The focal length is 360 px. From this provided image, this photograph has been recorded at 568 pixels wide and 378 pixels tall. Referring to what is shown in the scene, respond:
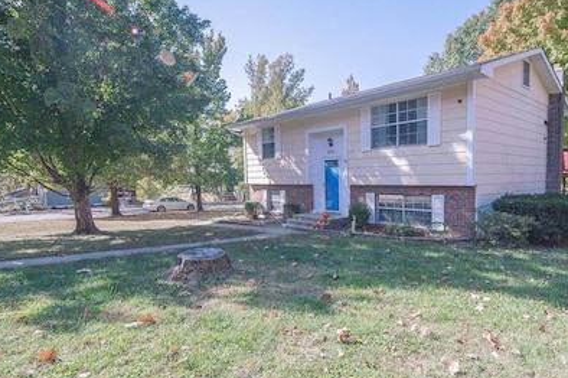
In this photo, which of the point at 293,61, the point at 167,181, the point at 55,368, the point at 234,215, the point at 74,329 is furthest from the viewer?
the point at 293,61

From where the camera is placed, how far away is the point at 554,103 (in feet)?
37.7

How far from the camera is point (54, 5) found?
10100mm

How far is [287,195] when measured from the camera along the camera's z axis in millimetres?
14673

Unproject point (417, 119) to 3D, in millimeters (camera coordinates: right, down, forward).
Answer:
(3824, -1968, 9660)

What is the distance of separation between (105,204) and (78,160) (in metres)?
30.1

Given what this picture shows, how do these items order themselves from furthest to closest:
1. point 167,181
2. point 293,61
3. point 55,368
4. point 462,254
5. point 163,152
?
point 293,61
point 167,181
point 163,152
point 462,254
point 55,368

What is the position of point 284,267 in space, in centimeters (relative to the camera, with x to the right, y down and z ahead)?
(8, 140, 640)

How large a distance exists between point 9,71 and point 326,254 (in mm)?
8724

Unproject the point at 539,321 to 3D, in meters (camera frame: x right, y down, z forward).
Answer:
(2.85, 1.46, 3.54)

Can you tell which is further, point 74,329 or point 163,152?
point 163,152

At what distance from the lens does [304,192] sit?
13.8m

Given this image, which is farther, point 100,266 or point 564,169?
point 564,169

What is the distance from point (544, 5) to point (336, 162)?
992 centimetres

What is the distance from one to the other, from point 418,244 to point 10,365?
7.38 meters

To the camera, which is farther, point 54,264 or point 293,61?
point 293,61

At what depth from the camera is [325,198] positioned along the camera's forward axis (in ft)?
42.7

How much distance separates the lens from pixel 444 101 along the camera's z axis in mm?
8978

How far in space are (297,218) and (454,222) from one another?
5.50m

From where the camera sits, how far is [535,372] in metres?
2.60

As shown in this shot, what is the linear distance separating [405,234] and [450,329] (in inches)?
238

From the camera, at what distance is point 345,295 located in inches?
186

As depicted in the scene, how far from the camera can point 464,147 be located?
862 cm
